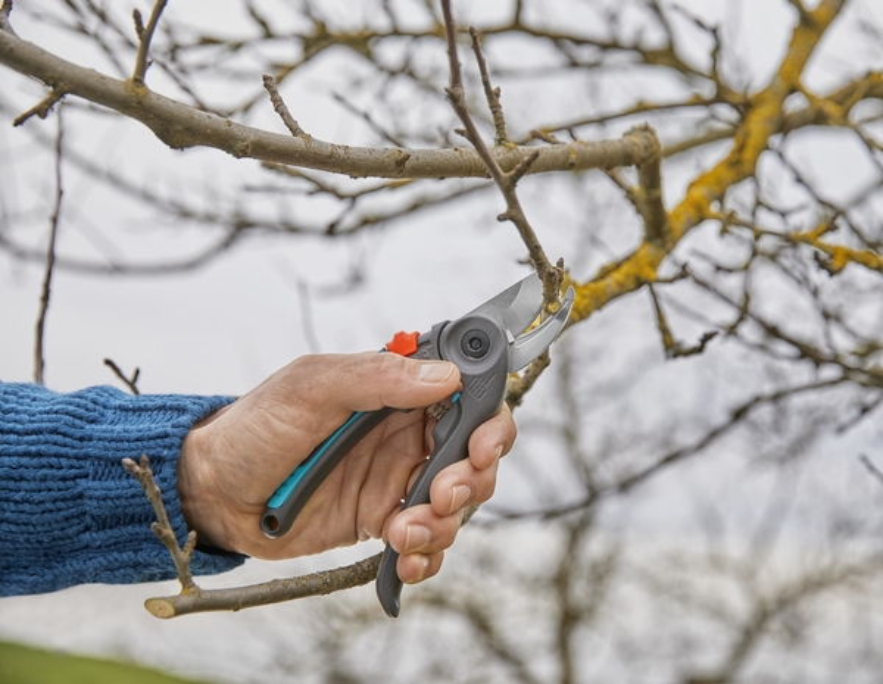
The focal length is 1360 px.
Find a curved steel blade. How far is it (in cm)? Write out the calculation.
Pixel: (540, 336)
Edge pixels: (509, 371), (574, 293)
Apparent size = √((574 − 509)² + (371 − 293)²) = 102 px
Actual size ≈ 5.1 cm
Depth = focal length × actual size / apparent size = 1360 × 5.1 / 102 = 68.0 cm
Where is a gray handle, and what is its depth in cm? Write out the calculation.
Pixel: (454, 422)
Edge pixels: (383, 608), (492, 322)
Apparent size = √((492 − 383)² + (608 − 322)²) = 306 px
Actual size ≈ 15.6 cm
Depth = focal length × actual size / apparent size = 1360 × 15.6 / 306 = 69.3 cm
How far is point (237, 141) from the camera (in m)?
0.543
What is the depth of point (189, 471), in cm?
74.3
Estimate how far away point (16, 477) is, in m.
0.746
